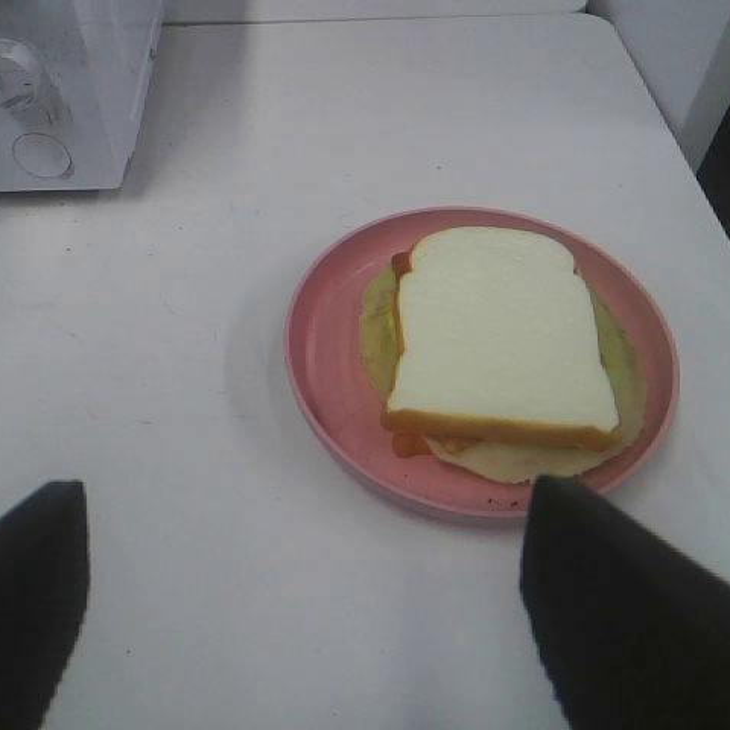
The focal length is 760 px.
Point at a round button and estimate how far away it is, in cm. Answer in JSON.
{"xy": [40, 155], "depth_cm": 49.7}
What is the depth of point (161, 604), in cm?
35.1
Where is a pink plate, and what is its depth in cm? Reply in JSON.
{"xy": [333, 394], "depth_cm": 41.6}
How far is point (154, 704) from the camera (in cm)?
32.4
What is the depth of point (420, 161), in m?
0.557
